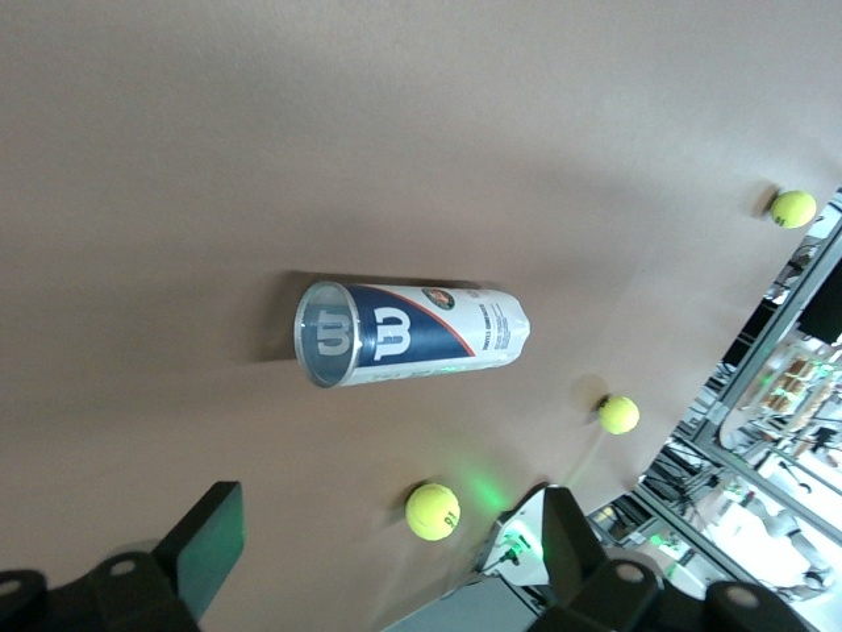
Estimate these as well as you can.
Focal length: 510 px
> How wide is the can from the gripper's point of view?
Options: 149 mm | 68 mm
68 mm
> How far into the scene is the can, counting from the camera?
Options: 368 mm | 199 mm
368 mm
